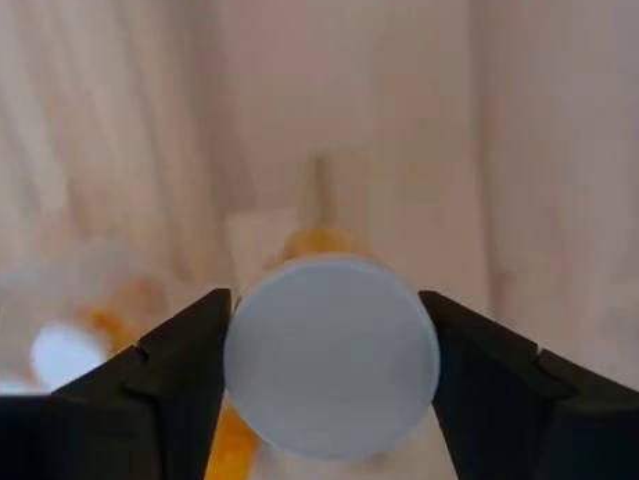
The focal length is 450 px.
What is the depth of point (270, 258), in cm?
24.8
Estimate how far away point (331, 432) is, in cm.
9.1
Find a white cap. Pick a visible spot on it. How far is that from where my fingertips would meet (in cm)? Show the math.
Where the fingertips would meet: at (329, 318), depth ≈ 11.0 cm
White cap: at (331, 360), depth ≈ 9.1 cm
Forward = object depth - fingertip depth = 9.1 - 11.0 = -1.9 cm
Right of the fingertips ≈ -0.1 cm
Down from the fingertips ≈ 0.5 cm
Distance = √(forward² + right² + down²) = √((-1.9)² + (-0.1)² + 0.5²) = 2.0 cm
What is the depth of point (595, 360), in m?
0.224
